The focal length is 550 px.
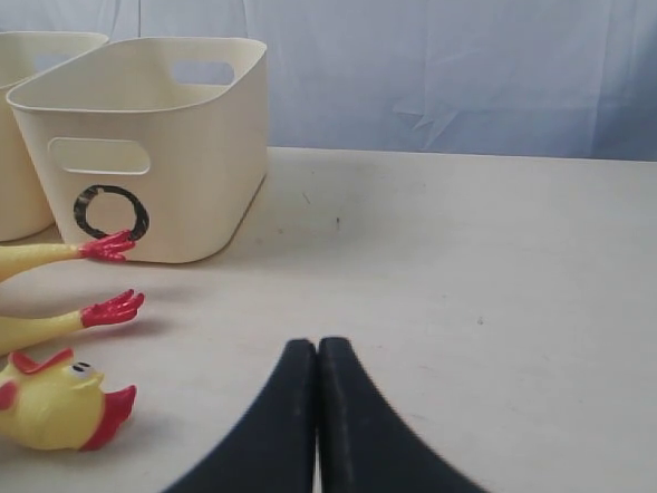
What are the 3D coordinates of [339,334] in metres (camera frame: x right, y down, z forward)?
(0.008, 0.063, 0.400)

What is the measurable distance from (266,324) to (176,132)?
156mm

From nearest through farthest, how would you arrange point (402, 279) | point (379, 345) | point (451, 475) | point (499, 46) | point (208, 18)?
1. point (451, 475)
2. point (379, 345)
3. point (402, 279)
4. point (499, 46)
5. point (208, 18)

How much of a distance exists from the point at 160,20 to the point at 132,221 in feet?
1.473

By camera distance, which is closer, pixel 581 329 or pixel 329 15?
pixel 581 329

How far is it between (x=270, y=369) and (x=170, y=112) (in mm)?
194

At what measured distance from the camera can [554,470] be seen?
0.306 meters

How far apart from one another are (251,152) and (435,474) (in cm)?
48.8

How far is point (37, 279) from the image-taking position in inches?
18.35

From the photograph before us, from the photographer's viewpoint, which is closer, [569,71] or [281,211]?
[281,211]

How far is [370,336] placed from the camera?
39.7 cm

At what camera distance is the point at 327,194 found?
586 millimetres

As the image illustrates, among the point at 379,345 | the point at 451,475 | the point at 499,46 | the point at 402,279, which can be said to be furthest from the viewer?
the point at 499,46

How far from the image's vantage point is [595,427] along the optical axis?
33.0 centimetres

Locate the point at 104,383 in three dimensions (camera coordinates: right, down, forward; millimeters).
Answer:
(-148, 90, 364)

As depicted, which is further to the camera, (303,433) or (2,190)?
(2,190)

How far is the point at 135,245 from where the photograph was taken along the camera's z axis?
46.3 cm

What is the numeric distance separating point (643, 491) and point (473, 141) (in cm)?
55.0

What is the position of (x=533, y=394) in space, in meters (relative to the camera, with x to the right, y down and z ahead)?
(0.128, 0.092, 0.351)

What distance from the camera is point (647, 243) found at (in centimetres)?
49.1

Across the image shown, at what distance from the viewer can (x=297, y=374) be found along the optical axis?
0.098 metres

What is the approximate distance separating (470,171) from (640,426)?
0.352 meters

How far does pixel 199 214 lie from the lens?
0.450 meters
